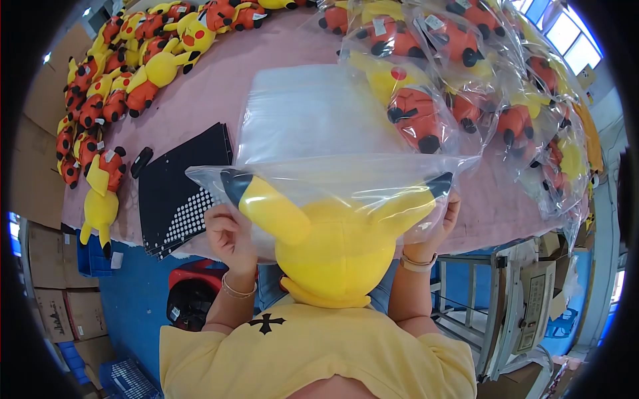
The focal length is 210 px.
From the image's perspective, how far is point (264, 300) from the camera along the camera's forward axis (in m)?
0.51

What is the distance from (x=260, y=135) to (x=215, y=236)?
0.31 meters

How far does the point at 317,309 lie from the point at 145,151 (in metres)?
0.65

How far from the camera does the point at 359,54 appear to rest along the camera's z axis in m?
0.42

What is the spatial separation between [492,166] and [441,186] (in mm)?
481

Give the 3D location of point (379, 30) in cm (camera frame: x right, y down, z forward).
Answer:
(14.2, -40.5, 35.8)

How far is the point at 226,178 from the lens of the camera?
191 mm

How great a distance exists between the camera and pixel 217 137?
465 millimetres

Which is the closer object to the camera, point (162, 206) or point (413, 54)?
point (413, 54)

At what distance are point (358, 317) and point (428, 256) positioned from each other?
0.14 metres

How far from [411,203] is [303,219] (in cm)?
11.8

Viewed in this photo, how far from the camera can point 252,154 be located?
45.5cm

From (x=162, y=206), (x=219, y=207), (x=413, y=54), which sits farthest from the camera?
(x=162, y=206)

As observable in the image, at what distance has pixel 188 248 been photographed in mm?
413

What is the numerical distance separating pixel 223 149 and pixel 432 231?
18.59 inches

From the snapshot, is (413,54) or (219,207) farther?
(413,54)

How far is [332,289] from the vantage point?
0.22 m

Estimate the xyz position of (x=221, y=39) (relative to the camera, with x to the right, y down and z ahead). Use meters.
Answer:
(-0.421, -0.665, 0.588)

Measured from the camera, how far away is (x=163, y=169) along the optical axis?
442 mm

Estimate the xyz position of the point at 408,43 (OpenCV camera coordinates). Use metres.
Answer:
(0.207, -0.367, 0.352)

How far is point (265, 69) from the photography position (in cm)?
52.9

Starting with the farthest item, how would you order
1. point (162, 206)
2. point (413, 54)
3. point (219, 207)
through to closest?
point (162, 206), point (413, 54), point (219, 207)
